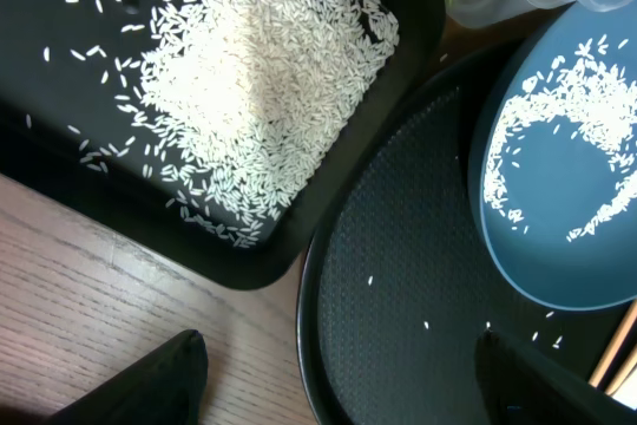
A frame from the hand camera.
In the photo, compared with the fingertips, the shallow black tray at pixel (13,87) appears higher.
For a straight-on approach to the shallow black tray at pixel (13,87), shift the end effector 163 mm to the left and 45 mm up.
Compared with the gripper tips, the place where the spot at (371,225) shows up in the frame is higher.
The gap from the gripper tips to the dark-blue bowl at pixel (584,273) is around 249 mm.
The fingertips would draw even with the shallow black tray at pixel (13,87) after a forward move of 126 mm.
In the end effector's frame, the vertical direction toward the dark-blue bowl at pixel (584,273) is down.
